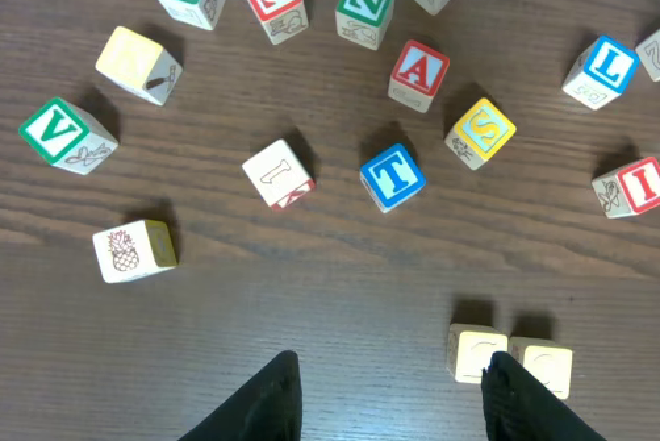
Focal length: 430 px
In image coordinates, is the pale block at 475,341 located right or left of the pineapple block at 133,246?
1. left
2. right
2. right
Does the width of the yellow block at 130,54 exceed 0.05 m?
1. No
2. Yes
1. No
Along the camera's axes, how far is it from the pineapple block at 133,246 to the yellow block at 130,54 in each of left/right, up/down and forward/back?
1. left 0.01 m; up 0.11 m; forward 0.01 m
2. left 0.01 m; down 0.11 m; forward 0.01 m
1. left 0.01 m; up 0.11 m; forward 0.01 m
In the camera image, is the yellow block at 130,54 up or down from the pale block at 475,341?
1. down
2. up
2. up
